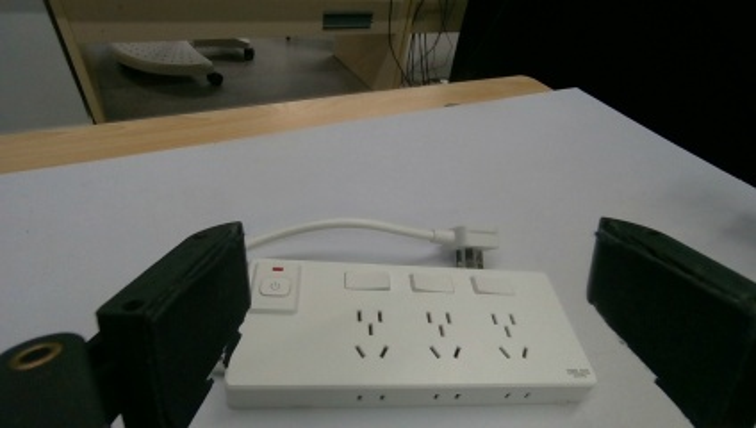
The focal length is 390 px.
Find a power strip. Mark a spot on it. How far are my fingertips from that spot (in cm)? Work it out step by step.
Where the fingertips would meet: pixel (411, 239), depth ≈ 11.4 cm
Power strip: pixel (368, 334), depth ≈ 22.8 cm
Forward = object depth − fingertip depth = 22.8 − 11.4 = 11.4 cm
Right of the fingertips ≈ -1.6 cm
Down from the fingertips ≈ 6.3 cm
Straight-line distance = √(forward² + right² + down²) = √(11.4² + (-1.6)² + 6.3²) = 13.1 cm
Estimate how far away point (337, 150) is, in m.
0.406
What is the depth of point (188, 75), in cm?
182.1
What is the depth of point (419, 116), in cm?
49.3
